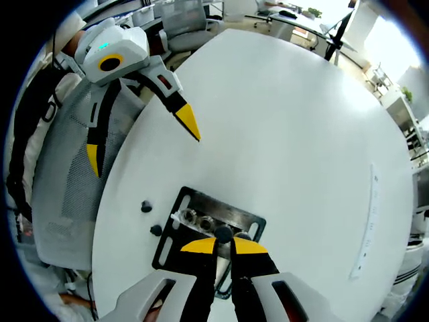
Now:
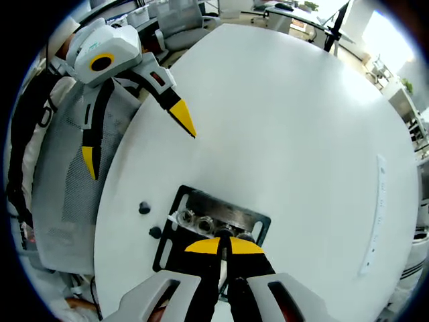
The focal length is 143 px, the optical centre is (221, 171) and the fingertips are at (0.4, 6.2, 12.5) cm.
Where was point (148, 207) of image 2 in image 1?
[150, 206]
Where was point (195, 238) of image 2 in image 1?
[194, 237]
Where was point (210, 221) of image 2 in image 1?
[211, 221]
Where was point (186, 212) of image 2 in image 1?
[188, 212]
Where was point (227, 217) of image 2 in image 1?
[226, 217]
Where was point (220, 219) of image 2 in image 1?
[220, 218]
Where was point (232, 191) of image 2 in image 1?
[232, 193]
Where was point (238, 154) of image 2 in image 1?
[238, 158]
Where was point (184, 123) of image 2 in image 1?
[189, 126]
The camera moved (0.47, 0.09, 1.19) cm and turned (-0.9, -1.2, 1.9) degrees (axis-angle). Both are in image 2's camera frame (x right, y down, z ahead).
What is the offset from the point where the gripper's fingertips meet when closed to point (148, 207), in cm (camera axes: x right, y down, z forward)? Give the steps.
Same point in image 1: (150, 206)
Lens distortion: too large to triangulate
Estimated depth ≈ 19.0 cm
Right of the camera ≈ -11.1 cm
Down from the camera ≈ 5.5 cm
From the fingertips = (right, down, depth) − fingertips = (-11.1, 5.5, 19.0) − (0.4, 6.2, 12.5) = (-11.5, -0.7, 6.5) cm
Between the fingers? no
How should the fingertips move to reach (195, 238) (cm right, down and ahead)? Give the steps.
Same point in image 1: (194, 237)
Lens distortion: small
Without the rotation = (194, 237) rotated by (0.9, 1.2, -1.9) degrees = (199, 235)
Shift in x = 199 − 195 = 4 px, too small to triangulate
Estimated depth ≈ 17.9 cm
Right of the camera ≈ -3.6 cm
Down from the camera ≈ 9.3 cm
From the fingertips = (right, down, depth) − fingertips = (-3.6, 9.3, 17.9) − (0.4, 6.2, 12.5) = (-4.0, 3.1, 5.4) cm
Between the fingers? no
